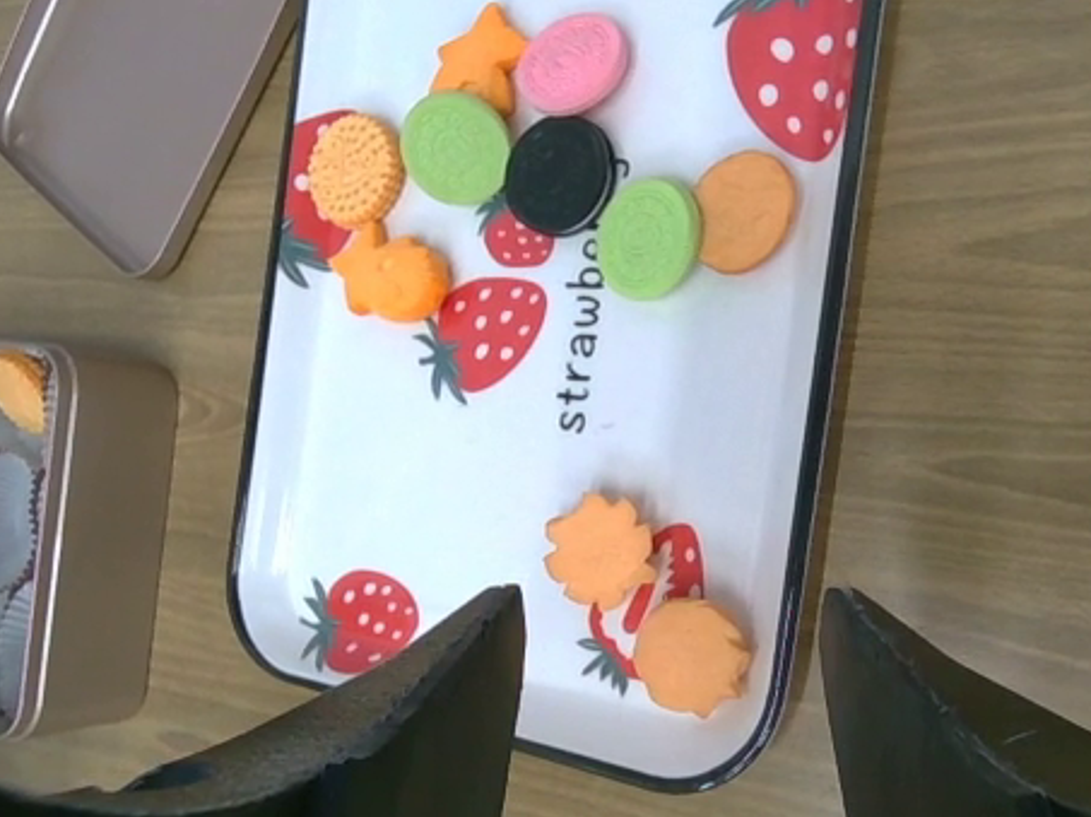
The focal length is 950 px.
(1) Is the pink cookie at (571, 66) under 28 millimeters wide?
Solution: No.
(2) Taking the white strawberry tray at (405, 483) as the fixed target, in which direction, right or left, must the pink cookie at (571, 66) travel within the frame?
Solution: Left.
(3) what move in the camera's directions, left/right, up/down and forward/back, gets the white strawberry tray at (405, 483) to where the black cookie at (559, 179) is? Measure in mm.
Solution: Right 69 millimeters, up 115 millimeters, back 39 millimeters.
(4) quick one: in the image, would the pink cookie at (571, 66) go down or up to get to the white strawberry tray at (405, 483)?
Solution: Down.
